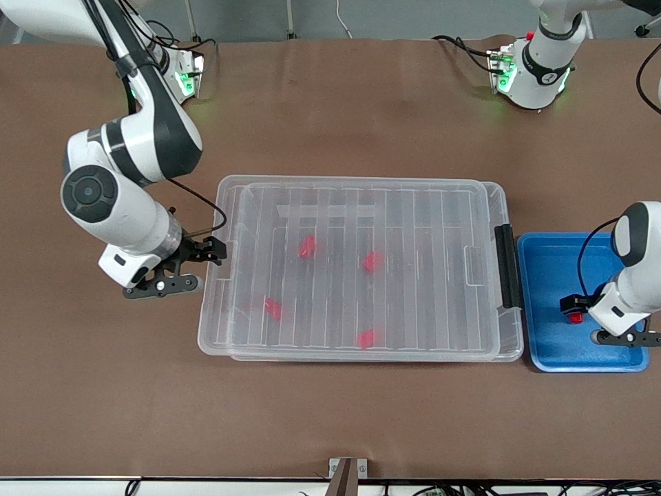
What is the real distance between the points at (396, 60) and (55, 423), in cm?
128.1
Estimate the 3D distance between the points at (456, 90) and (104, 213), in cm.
107.6
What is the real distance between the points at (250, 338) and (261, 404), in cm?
22.5
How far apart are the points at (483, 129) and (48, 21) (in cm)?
103.4
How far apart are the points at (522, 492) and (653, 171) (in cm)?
88.9
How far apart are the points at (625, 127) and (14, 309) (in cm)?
166.8
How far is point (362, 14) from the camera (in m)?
2.524
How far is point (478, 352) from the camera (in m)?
0.871
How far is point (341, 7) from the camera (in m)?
2.544
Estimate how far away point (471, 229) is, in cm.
96.1
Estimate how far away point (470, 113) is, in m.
1.290
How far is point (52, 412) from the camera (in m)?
1.016
